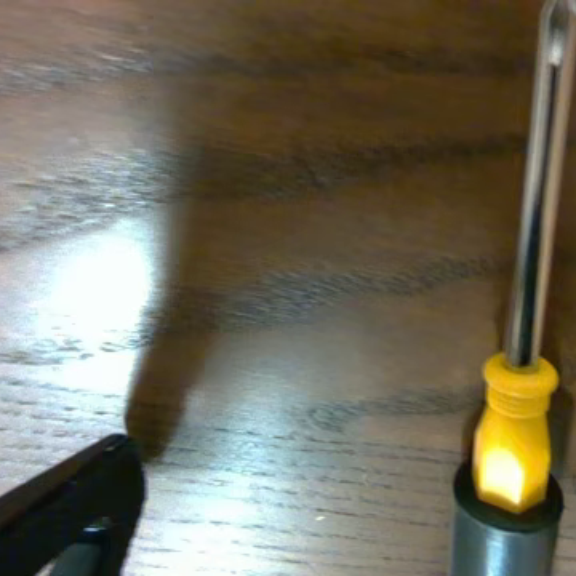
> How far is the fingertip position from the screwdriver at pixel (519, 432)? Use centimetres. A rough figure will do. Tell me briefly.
I estimate 3 cm.
